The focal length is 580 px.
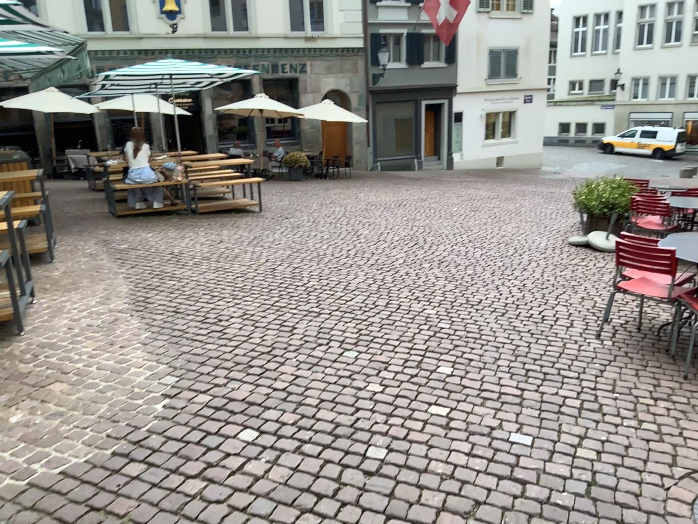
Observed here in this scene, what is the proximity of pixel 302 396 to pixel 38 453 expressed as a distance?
134 centimetres

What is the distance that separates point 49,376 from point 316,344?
1.72 m

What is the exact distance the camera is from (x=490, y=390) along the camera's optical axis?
3441 mm

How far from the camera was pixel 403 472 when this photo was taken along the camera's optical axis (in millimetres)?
2561

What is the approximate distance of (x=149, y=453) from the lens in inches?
104

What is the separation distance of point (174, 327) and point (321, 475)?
2.22 meters

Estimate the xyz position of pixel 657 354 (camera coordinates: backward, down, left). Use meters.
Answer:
(-4.08, 0.65, -2.21)

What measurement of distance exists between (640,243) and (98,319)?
4014mm

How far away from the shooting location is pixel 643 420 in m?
3.13

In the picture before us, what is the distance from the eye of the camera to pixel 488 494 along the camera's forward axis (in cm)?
242

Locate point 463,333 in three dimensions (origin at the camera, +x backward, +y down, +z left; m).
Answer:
(-4.46, 0.54, -0.93)

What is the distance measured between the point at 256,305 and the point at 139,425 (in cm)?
211

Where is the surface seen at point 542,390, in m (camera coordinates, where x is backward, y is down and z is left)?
(-3.46, 0.76, -1.19)

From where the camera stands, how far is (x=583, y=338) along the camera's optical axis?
4.36 m

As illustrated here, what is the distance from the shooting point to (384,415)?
3.10 metres

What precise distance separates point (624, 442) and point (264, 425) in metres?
1.80

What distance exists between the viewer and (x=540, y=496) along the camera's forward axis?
2.41m

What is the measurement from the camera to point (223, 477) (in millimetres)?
2477
